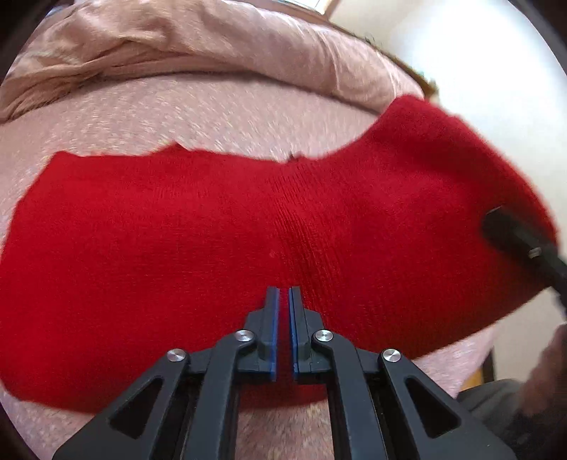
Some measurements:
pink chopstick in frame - nope
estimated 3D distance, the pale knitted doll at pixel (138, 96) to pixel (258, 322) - no pale knitted doll in view
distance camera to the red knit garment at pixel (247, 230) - 0.143 m
